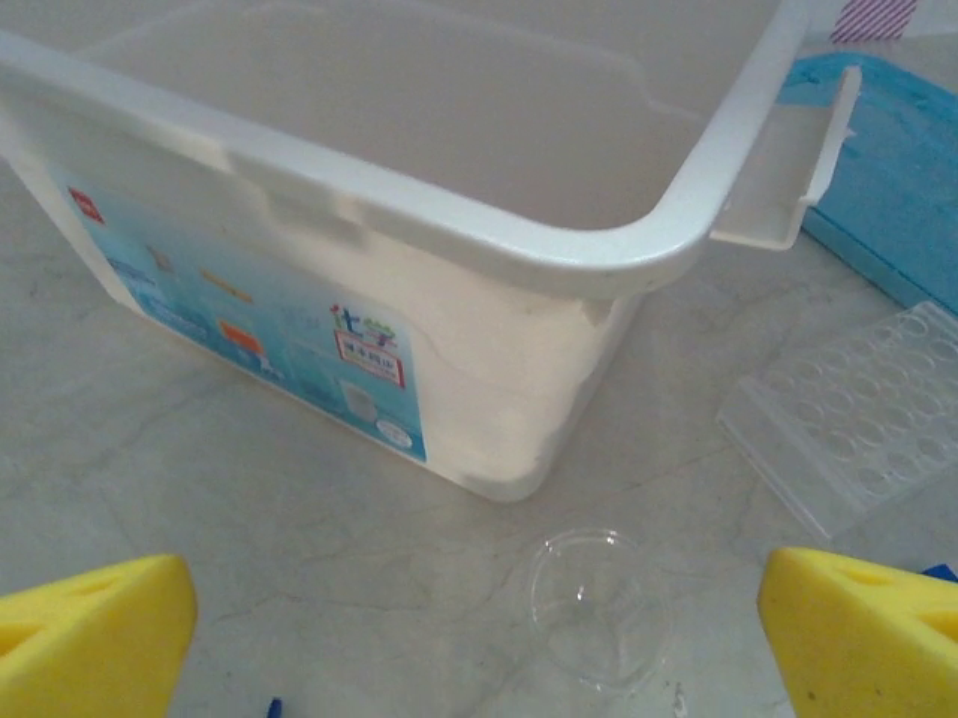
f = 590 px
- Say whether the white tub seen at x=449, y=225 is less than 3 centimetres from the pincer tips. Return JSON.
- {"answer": false}
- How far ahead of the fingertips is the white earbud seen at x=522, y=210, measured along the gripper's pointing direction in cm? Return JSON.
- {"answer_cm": null}
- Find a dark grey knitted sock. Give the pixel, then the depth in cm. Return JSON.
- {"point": null, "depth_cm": null}
